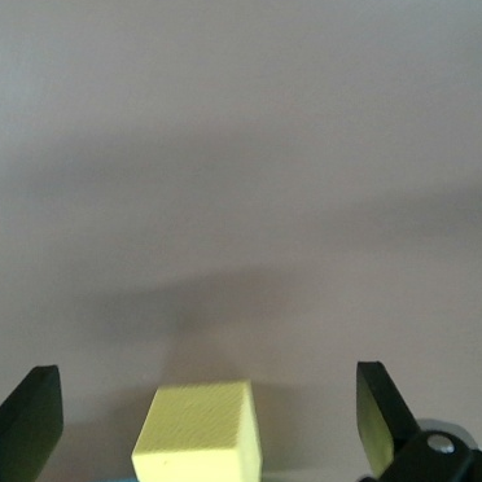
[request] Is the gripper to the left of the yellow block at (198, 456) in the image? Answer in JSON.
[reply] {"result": false}
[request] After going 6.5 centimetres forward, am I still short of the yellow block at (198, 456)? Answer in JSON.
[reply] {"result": true}
